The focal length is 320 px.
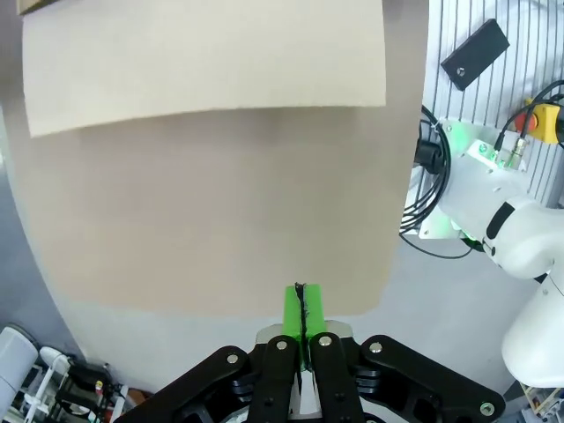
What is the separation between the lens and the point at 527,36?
0.406 m

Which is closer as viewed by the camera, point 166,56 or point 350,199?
point 166,56

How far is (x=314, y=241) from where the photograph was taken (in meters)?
0.442

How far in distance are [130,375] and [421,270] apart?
216.0cm

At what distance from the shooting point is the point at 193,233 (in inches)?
17.12

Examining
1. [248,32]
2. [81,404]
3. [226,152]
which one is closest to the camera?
[248,32]

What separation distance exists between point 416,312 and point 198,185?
1.541 meters

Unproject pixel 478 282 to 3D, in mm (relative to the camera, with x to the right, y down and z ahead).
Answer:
(1056, 359, 1441)

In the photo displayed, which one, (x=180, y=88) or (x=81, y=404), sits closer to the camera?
(x=180, y=88)

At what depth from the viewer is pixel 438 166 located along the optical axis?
19.75 inches

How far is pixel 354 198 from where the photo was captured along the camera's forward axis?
410 mm

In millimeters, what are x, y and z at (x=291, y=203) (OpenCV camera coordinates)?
(15, -15, 414)

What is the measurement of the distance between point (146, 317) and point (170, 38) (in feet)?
5.926

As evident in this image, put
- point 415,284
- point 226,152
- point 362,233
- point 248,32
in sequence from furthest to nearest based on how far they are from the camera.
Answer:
point 415,284
point 362,233
point 226,152
point 248,32

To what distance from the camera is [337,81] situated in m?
0.227

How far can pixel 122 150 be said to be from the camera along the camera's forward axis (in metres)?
0.376

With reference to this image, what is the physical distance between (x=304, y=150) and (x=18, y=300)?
2.505 meters

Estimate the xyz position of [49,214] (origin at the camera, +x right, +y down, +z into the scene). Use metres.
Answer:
(-0.368, -0.001, 0.418)

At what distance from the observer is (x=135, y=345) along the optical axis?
6.050 feet

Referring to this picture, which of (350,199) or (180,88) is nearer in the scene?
(180,88)

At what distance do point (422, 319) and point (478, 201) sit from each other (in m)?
1.391

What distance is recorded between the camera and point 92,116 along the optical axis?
0.233 meters

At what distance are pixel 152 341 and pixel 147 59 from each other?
6.481 feet
